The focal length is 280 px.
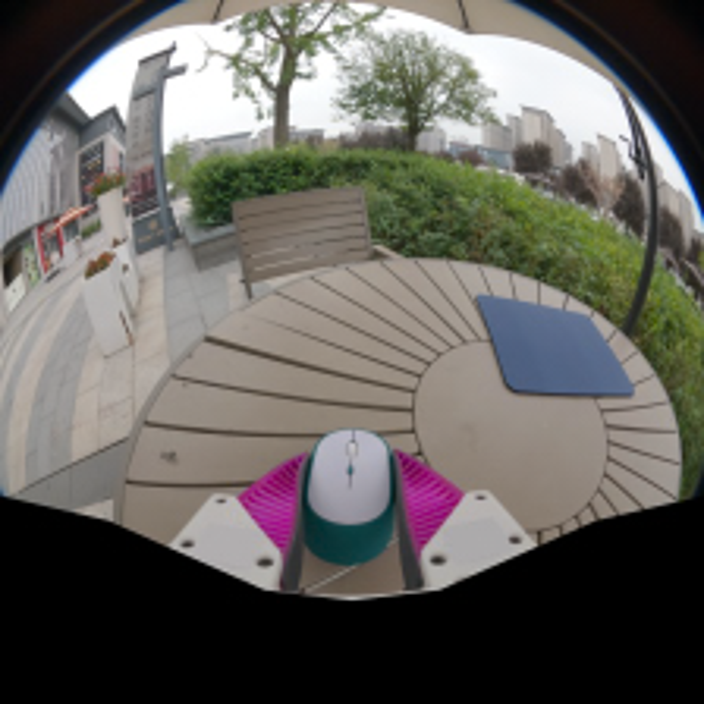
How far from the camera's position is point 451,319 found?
13.95 inches

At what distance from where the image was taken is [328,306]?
0.38 metres

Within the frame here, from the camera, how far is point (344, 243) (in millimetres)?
907

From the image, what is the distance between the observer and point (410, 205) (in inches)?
86.12

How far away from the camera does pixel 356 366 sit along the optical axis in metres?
0.28

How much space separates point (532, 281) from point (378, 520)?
0.57 meters

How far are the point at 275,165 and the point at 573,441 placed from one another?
3371mm

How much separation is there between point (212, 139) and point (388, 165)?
281.7cm

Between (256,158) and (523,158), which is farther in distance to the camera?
(523,158)

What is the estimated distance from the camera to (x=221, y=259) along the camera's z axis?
2.51 m

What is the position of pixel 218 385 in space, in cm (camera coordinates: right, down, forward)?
(-14.0, 3.6, 26.3)

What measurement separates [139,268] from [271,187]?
7.156ft

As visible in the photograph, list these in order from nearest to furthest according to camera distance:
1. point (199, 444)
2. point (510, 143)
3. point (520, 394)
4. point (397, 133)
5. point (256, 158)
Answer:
point (199, 444) < point (520, 394) < point (256, 158) < point (510, 143) < point (397, 133)

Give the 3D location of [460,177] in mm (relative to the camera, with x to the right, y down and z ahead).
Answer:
(1117, -1794, 2263)

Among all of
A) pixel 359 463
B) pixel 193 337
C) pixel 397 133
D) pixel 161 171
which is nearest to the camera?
pixel 359 463

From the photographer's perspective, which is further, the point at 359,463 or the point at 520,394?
the point at 520,394

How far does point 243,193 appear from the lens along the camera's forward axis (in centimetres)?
248.7

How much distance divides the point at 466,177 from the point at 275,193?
6.991ft

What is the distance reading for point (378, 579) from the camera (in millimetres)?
126

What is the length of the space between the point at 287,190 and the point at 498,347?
322.2 cm

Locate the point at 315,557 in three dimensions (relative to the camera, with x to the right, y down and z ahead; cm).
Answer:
(-2.4, 13.5, 14.0)

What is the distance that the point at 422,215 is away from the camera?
6.886 feet

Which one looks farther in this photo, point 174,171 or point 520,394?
point 174,171
